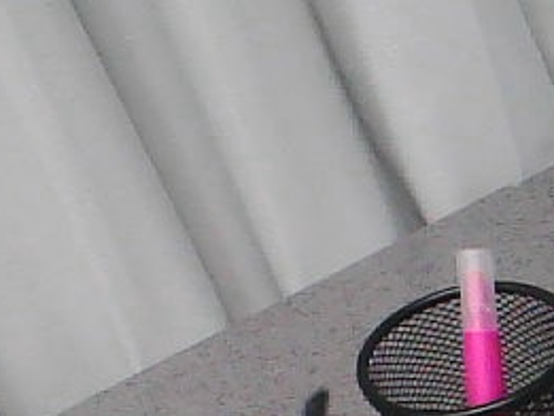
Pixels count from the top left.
The z-distance from the camera to the surface at (68, 372) is 681 mm.
Going straight from the surface at (162, 20) to the surface at (30, 143) covers 110 mm.
Relative to the camera, the surface at (162, 20) sits at a depth of 632 mm.
Ranking the surface at (514, 287) and the surface at (247, 340) by depth, the farther comes out as the surface at (247, 340).
The estimated depth of the surface at (185, 37) from the camera is 629 mm.
The distance between the lens and the surface at (30, 143) is 600 mm.
Measured from the camera, the surface at (423, 291) is 647 mm away.
